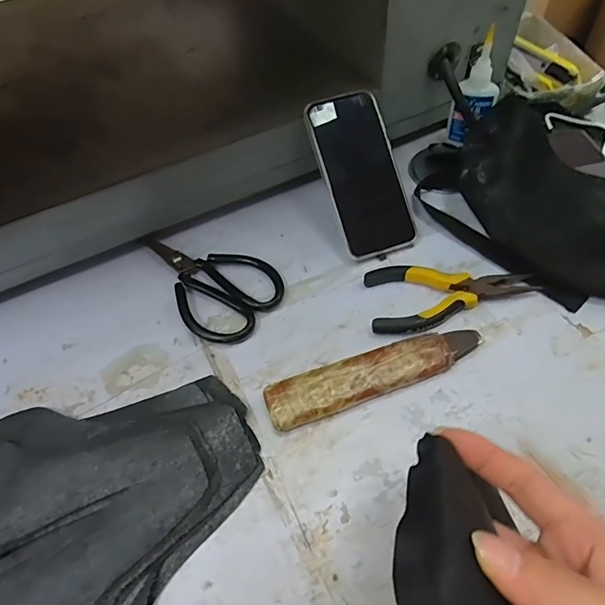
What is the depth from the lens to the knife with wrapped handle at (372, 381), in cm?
38.7
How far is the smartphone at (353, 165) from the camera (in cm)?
46.5
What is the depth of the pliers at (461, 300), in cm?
42.6
